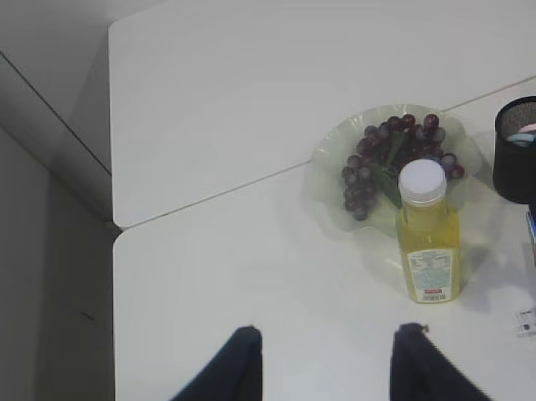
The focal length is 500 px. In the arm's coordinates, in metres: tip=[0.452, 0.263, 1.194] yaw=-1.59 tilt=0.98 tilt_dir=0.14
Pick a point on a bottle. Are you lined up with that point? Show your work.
Bottle: pixel (428, 224)
Spot straight below the gripper: below the picture
Gap right in the picture ≈ 0.034 m
Gap up in the picture ≈ 0.218 m
Picture right, in the arm's axes = (cos(yaw), sin(yaw)) = (cos(-1.59), sin(-1.59)) = (-0.019, -1.000)
Picture up, in the arm's axes = (-sin(yaw), cos(yaw)) = (1.000, -0.019)
Move = gap right × picture right + gap up × picture up = 0.034 × (-0.019, -1.000) + 0.218 × (1.000, -0.019) = (0.217, -0.038) m
Target = tip + move = (0.452, 0.263) + (0.217, -0.038) = (0.669, 0.225) m
Length of the move = √(0.217² + (-0.038)²) = 0.220 m
Lined up (within 0.02 m)? 0.220 ≥ 0.02, so no
